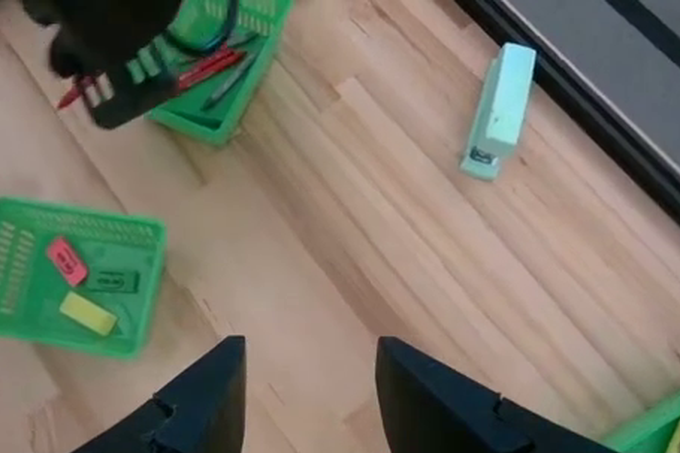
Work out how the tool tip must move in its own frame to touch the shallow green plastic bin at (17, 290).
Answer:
Left by 239mm, down by 114mm, forward by 307mm
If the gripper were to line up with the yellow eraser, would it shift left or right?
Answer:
Left
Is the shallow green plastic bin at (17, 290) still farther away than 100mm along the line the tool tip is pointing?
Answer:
Yes
